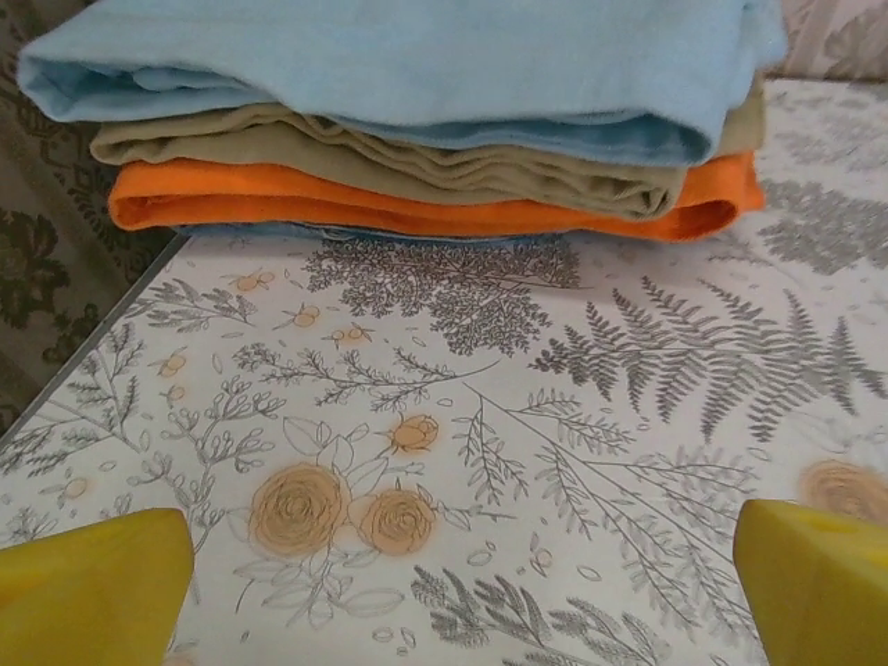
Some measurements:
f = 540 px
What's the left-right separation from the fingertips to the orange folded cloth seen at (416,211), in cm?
1.9cm to the left
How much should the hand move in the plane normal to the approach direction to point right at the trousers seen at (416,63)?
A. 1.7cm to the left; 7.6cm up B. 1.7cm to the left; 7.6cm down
A. 1.7cm to the left; 7.6cm up
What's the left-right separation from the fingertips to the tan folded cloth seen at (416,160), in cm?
1.8cm to the left
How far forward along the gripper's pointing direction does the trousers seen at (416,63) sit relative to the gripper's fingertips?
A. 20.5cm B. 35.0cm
A. 20.5cm
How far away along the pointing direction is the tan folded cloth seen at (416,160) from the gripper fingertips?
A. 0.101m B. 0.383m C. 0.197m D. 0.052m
C. 0.197m
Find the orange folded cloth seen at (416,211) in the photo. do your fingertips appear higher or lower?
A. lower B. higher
A. lower
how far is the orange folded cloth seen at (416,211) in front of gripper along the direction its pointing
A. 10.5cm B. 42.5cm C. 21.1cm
C. 21.1cm
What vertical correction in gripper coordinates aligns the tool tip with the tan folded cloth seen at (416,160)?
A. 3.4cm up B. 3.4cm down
A. 3.4cm up
